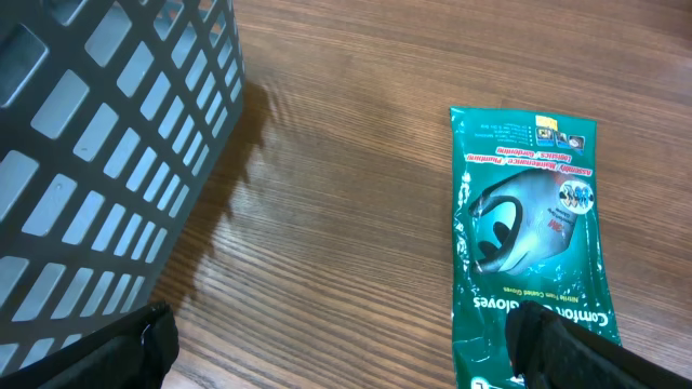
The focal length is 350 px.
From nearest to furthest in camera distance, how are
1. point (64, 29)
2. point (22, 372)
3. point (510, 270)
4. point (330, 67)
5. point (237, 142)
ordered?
point (22, 372)
point (64, 29)
point (510, 270)
point (237, 142)
point (330, 67)

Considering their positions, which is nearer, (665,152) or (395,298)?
(395,298)

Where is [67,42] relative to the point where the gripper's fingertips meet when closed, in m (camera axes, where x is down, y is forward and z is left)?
(-0.092, 0.036, 0.104)

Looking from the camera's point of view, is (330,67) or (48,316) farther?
(330,67)

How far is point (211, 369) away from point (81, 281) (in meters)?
0.134

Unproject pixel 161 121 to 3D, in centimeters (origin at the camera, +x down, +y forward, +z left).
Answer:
(-4.5, 20.8, 11.0)

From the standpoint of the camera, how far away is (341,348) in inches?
11.19

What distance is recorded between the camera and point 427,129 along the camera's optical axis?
0.351 metres

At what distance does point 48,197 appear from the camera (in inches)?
5.75

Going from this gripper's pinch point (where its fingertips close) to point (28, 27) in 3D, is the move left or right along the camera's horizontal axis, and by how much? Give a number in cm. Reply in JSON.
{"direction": "left", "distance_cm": 10.5}

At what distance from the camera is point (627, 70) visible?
378mm

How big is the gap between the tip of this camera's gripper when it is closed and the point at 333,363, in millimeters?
211

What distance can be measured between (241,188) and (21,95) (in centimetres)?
21.0

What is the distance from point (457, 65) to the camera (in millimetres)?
378

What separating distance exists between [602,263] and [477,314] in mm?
120

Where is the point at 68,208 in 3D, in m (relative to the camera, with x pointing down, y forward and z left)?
(0.005, 0.159, 0.128)

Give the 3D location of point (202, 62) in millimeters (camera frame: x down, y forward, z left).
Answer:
(-89, 231, 95)

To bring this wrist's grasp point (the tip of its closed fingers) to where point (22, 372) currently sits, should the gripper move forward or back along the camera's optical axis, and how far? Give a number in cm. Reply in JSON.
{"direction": "back", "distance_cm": 3.6}

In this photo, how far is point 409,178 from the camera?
333 mm

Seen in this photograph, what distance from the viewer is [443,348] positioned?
285mm

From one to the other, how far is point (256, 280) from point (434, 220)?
16.6cm

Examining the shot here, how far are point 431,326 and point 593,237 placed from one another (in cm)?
16.0

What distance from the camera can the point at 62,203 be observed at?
0.508ft

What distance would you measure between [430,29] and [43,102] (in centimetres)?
36.9

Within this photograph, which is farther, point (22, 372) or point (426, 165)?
point (426, 165)

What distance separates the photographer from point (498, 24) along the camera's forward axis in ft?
1.305

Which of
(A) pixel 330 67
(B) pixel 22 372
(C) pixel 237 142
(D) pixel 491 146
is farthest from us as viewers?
(A) pixel 330 67
